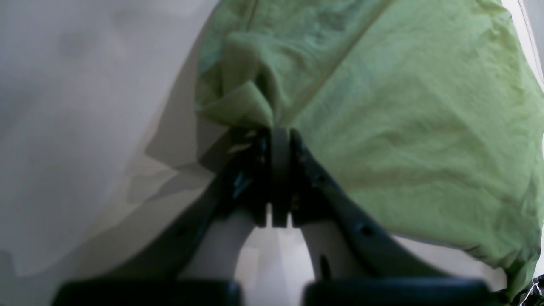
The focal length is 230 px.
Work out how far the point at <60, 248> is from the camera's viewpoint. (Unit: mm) The point at <60, 248> sits about 91 mm away.
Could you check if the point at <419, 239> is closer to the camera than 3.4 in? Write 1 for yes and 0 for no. 0
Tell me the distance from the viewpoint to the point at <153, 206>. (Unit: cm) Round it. About 11 cm from the camera.
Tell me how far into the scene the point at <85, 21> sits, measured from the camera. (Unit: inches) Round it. Around 4 in.
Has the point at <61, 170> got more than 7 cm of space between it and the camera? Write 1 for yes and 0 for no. 1
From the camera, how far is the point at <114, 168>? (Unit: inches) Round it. I'd estimate 4 in.
